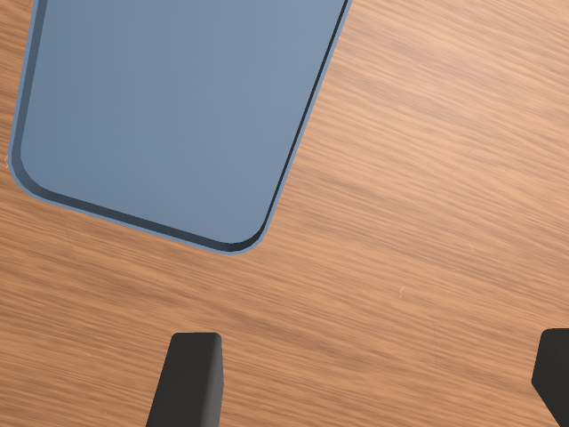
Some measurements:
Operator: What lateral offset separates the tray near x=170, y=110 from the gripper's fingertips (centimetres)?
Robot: 8.7 centimetres to the left
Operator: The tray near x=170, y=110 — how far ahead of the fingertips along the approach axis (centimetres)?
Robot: approx. 27.9 centimetres
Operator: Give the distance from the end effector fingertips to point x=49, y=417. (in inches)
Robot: approx. 17.2 inches
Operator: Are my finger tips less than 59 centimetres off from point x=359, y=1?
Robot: yes
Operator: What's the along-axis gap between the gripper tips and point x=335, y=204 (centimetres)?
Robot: approx. 28.4 centimetres
